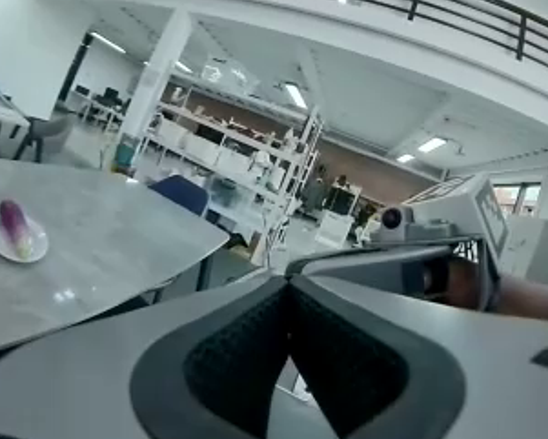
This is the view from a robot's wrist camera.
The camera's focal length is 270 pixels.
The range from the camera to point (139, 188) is 1.14 m.
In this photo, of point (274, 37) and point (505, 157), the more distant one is point (505, 157).
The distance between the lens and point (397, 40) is 2.21 m.
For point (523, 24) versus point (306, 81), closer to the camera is point (523, 24).
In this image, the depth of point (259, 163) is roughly 3.17 m.
